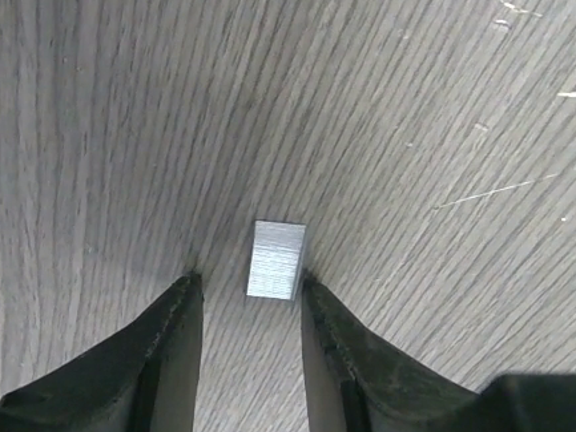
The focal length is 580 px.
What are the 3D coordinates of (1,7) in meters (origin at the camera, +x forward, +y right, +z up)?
(0.101, -0.052, 0.038)

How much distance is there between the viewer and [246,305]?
0.15 meters

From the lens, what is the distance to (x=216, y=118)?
0.381 ft

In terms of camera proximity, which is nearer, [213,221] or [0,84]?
[0,84]

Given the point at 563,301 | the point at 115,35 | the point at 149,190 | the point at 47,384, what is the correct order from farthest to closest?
1. the point at 563,301
2. the point at 149,190
3. the point at 115,35
4. the point at 47,384

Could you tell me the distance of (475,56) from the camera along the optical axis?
4.27 inches

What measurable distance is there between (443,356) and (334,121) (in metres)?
0.09

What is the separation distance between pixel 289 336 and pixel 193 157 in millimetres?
64

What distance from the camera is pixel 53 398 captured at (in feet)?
0.23

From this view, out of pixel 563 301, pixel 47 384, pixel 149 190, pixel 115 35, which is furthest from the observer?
pixel 563 301

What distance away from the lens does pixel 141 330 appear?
0.10 metres

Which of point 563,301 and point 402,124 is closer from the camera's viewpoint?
point 402,124

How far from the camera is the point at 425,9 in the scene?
0.336 ft

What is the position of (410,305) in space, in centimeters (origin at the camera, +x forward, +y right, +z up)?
(15.3, 3.2, -2.4)

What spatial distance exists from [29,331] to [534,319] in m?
0.14

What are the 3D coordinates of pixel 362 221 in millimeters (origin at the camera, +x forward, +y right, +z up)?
(134, 17, -1)

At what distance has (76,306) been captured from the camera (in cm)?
15.3

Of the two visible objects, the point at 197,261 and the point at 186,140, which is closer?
the point at 186,140

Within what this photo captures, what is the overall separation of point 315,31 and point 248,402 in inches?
4.85

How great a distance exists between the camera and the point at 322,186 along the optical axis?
12.8 centimetres

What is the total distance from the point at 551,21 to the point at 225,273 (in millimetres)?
90

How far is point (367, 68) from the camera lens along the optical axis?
0.11 m
